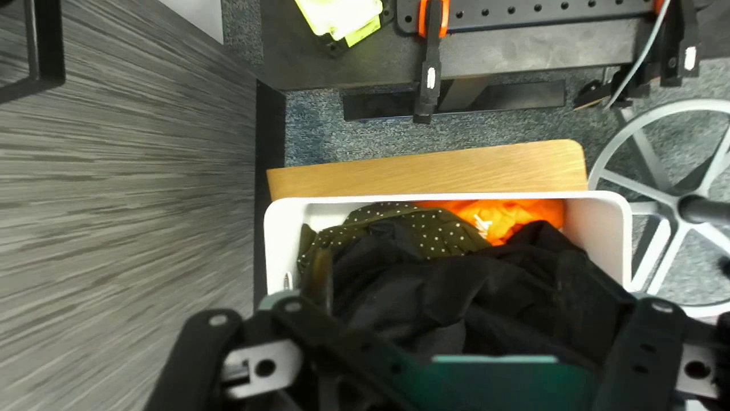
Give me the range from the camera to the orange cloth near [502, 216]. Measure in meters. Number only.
0.537
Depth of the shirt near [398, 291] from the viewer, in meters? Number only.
0.466
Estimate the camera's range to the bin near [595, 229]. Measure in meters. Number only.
0.478
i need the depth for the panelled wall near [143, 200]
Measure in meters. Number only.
0.601
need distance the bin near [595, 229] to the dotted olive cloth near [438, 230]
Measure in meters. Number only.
0.178
